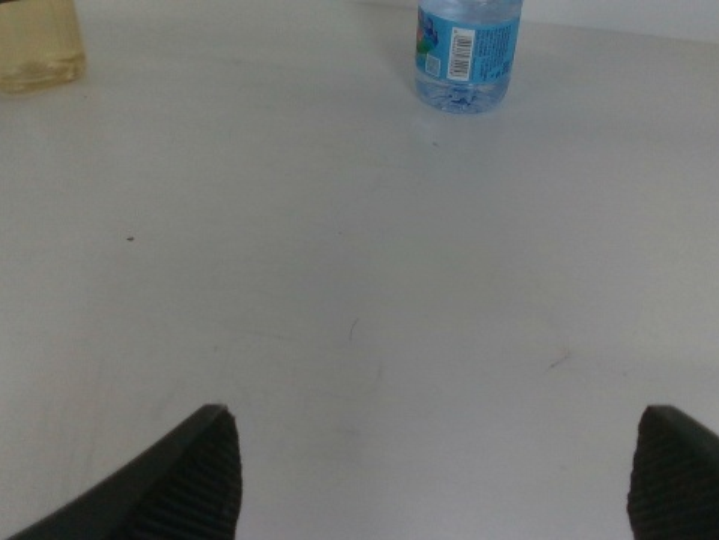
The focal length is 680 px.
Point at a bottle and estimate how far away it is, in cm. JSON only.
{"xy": [466, 27], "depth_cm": 43.2}
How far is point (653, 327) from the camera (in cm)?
32.6
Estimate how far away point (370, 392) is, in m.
0.285
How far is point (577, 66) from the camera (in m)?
0.540
